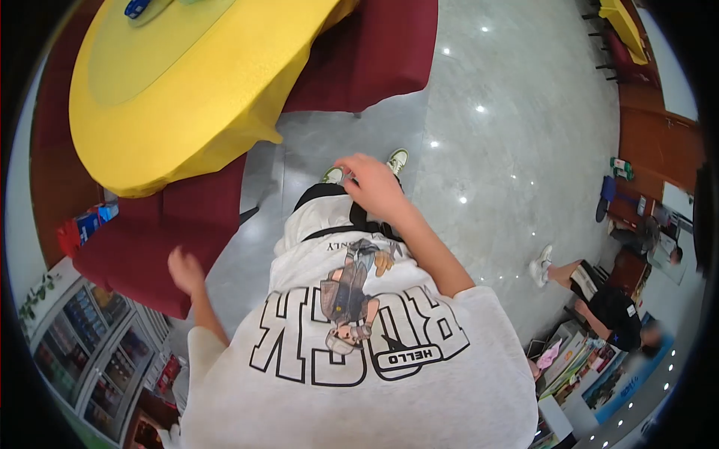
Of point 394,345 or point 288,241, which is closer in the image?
point 394,345

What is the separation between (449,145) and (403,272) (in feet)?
4.38

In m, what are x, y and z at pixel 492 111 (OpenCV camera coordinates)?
(0.934, -0.775, 1.305)

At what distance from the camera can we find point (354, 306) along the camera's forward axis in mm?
247

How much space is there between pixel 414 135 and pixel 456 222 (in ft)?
2.29

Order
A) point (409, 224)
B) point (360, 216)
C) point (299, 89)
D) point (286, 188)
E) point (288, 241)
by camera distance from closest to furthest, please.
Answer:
1. point (409, 224)
2. point (360, 216)
3. point (288, 241)
4. point (299, 89)
5. point (286, 188)

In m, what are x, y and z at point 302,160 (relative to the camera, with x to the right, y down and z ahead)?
(-0.360, -0.367, 1.346)

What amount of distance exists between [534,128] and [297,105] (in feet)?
6.19

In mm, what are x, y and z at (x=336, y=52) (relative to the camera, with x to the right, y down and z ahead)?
(-92, -640, 704)

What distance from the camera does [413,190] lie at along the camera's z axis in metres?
1.48

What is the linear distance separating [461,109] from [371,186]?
52.68 inches

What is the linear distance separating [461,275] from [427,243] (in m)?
0.09

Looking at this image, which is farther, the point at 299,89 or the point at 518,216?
the point at 518,216

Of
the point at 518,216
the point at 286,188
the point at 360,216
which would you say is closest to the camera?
the point at 360,216

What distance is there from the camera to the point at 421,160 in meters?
1.41

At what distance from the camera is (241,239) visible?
1.52 m

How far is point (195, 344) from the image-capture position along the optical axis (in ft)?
0.82

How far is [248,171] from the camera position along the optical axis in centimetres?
133.7

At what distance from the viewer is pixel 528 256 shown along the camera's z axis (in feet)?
6.10

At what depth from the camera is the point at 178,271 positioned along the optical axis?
1.475 feet

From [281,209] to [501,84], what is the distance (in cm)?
179.1

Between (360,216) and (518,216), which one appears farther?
(518,216)

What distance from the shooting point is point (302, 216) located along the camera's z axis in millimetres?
489
